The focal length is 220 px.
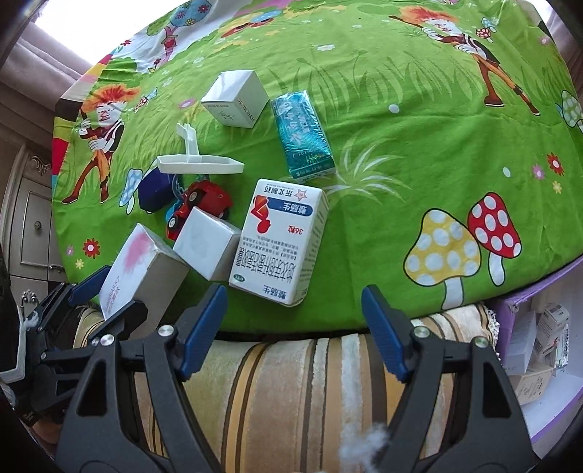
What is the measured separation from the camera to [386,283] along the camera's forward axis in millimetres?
140

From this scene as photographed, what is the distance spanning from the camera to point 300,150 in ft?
0.475

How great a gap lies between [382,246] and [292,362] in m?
0.097

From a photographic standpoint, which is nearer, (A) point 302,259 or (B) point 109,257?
(A) point 302,259

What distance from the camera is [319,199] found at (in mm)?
122

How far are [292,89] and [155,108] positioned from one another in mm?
220

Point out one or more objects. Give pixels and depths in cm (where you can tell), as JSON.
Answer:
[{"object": "medicine box", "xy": [281, 240], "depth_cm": 12.2}, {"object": "purple bin", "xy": [510, 309]}]

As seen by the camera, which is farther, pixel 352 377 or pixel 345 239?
pixel 345 239

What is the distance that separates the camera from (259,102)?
18.3cm

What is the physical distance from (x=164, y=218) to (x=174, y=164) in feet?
0.296

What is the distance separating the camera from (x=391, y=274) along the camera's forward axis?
5.53 inches

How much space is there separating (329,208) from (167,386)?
14.4 cm

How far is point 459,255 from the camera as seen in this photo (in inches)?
5.10

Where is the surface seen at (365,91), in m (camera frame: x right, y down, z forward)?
(0.065, -0.124, 0.173)

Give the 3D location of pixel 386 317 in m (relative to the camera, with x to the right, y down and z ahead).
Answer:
(0.038, 0.039, 0.084)

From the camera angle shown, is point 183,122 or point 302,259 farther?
point 183,122

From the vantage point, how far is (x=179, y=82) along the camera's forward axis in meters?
0.256

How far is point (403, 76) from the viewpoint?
0.168 meters
